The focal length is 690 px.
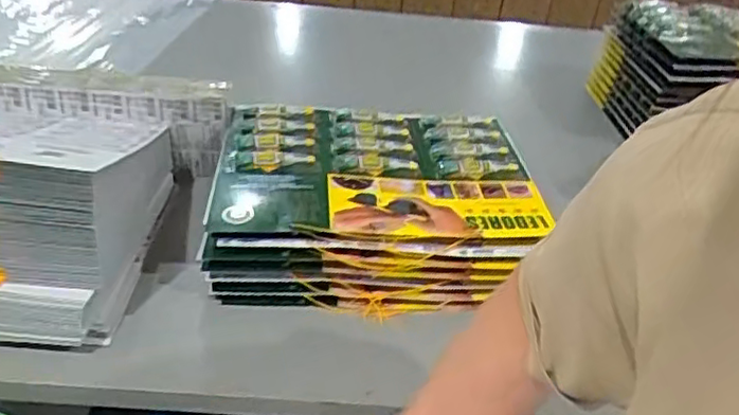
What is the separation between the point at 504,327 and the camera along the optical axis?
460 millimetres

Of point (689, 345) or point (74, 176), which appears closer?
point (689, 345)

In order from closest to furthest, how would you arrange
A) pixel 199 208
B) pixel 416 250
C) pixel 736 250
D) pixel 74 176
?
pixel 736 250
pixel 74 176
pixel 416 250
pixel 199 208

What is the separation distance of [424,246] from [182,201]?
389 millimetres

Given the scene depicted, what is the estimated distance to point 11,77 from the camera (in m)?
0.879

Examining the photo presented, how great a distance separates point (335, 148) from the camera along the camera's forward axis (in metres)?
0.833

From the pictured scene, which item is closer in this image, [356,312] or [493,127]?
[356,312]

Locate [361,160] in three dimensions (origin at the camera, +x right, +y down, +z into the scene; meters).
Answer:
(-0.009, -0.054, 0.798)

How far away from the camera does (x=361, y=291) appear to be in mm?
708

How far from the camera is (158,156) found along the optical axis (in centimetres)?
86.0

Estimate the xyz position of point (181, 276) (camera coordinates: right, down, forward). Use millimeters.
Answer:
(-199, 74, 732)

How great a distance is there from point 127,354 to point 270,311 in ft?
0.477

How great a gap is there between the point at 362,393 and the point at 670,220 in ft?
1.316

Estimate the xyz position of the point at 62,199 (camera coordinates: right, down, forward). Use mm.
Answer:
(-263, -7, 592)

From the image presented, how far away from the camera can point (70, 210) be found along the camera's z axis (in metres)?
0.598

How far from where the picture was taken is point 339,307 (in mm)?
709

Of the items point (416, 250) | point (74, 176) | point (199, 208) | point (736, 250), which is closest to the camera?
point (736, 250)

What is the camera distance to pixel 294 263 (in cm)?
68.3

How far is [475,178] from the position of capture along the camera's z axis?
79.2cm

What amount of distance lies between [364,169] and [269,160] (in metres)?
0.108

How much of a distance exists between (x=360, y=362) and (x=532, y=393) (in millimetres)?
227

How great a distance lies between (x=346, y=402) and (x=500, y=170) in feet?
1.163

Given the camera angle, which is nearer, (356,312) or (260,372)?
(260,372)
